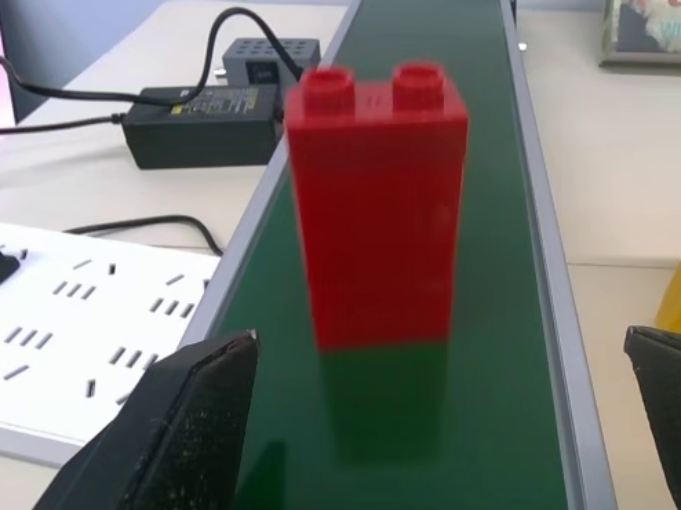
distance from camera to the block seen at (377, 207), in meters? Approximately 0.100 m.
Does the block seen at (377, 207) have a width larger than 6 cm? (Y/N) N.
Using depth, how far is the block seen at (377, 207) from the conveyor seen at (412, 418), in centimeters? Approximately 4.3 cm.
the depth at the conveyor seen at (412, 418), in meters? Approximately 0.111 m.
